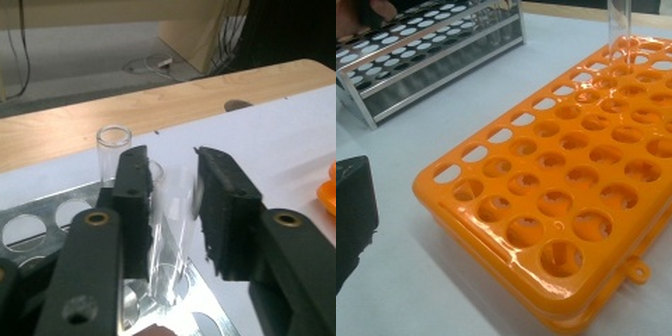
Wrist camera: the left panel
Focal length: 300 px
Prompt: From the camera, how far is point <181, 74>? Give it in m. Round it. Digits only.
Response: 1.85

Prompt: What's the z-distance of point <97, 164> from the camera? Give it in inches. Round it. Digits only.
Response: 11

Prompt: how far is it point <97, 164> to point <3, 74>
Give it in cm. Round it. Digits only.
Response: 159

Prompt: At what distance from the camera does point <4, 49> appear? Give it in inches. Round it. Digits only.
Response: 63

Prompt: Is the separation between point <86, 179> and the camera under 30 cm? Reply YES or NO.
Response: YES

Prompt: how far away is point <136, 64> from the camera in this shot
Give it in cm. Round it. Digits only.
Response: 185

